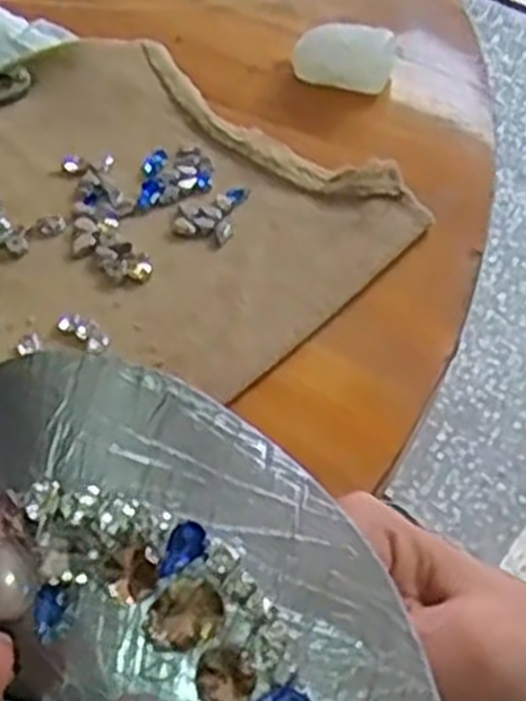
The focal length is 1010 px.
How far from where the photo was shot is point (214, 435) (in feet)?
0.692

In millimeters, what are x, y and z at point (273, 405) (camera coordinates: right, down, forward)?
(4, 23, 425)

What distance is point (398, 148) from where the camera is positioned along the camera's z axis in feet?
1.722

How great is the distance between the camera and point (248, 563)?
0.201 m

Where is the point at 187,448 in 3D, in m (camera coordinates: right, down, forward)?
(-0.016, 0.021, 0.209)

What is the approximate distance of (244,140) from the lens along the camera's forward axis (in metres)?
0.524

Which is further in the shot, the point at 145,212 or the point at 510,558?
the point at 510,558

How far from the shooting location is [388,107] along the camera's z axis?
54.3cm

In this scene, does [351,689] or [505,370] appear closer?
[351,689]

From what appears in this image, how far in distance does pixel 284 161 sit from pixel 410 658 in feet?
1.165

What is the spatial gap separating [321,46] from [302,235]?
0.127m

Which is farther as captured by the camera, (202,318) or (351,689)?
(202,318)

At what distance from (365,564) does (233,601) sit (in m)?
0.028

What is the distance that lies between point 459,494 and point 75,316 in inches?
35.05

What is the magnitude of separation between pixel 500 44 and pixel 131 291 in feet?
4.903

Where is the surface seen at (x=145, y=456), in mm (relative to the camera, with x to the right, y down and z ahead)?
(-24, 22, 207)

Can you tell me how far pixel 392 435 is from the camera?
425 mm

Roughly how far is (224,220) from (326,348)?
88 mm

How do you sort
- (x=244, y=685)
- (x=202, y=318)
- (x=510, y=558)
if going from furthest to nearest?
(x=510, y=558)
(x=202, y=318)
(x=244, y=685)

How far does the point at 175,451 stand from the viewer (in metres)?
0.207

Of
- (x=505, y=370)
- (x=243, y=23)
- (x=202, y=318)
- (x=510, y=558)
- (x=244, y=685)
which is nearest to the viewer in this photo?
(x=244, y=685)

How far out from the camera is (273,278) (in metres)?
0.462

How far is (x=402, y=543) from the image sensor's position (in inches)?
9.87
